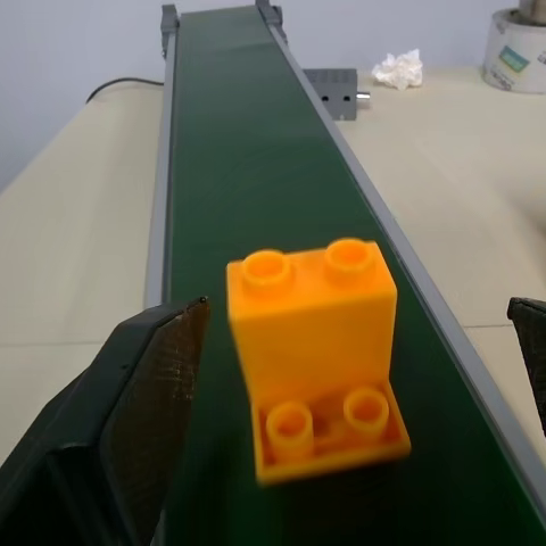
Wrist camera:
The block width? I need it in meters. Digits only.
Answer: 0.034
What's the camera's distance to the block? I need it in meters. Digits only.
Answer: 0.097
